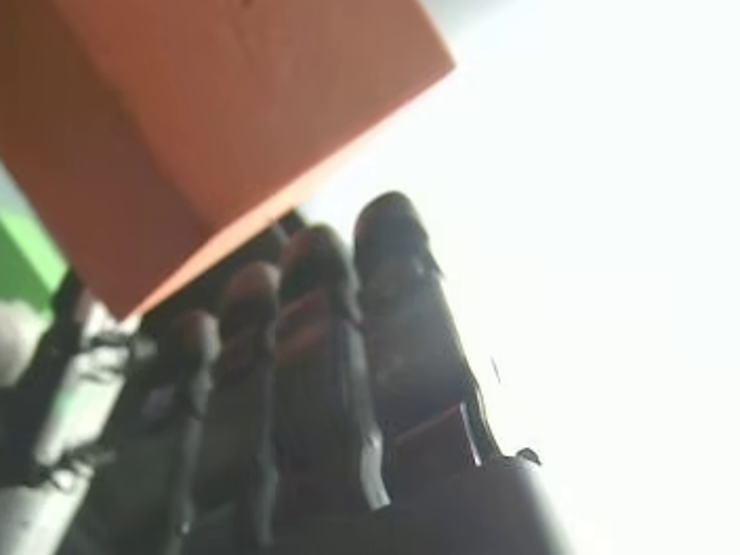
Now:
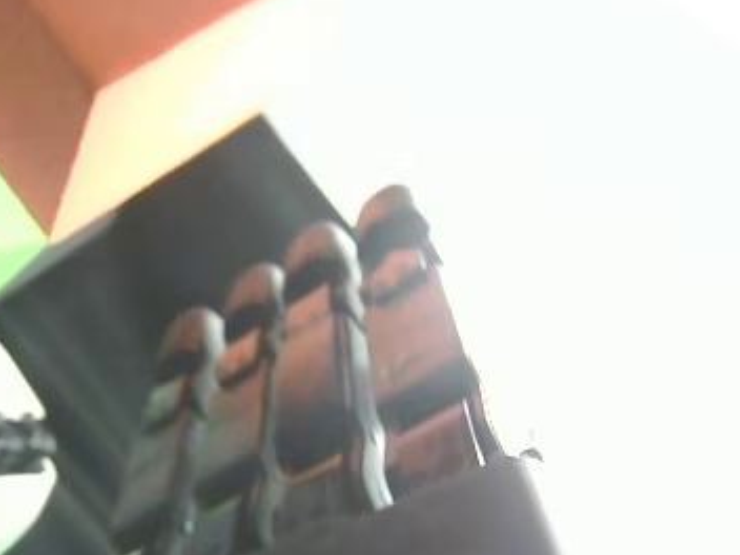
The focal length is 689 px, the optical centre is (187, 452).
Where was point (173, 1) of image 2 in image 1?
[271, 161]
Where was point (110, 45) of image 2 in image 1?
[222, 199]
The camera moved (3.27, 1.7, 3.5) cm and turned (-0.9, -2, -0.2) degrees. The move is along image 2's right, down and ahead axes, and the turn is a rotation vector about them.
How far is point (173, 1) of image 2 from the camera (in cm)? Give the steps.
Same point in image 1: (271, 161)
Lens distortion: small
Corrected for the turn = (271, 161) rotated by (0.9, 2, 0.2) degrees = (297, 147)
Parallax in y = 147 - 1 = 146 px
Pixels from centre = 147 - 452 = -305 px
Depth = (focal length * move down - pixels from centre * move ahead) / parallax = (689 * 1.7 - (-305) * 3.5) / 146 = (1171.3 - (-1067.5)) / 146 = 2238.8 / 146 = 15.3 cm
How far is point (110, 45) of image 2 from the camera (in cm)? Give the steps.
Same point in image 1: (222, 199)
Lens distortion: small
Corrected for the turn = (222, 199) rotated by (0.9, 2, 0.2) degrees = (247, 186)
Parallax in y = 186 - 45 = 141 px
Pixels from centre = 186 - 452 = -266 px
Depth = (focal length * move down - pixels from centre * move ahead) / parallax = (689 * 1.7 - (-266) * 3.5) / 141 = (1171.3 - (-931)) / 141 = 2102.3 / 141 = 14.9 cm
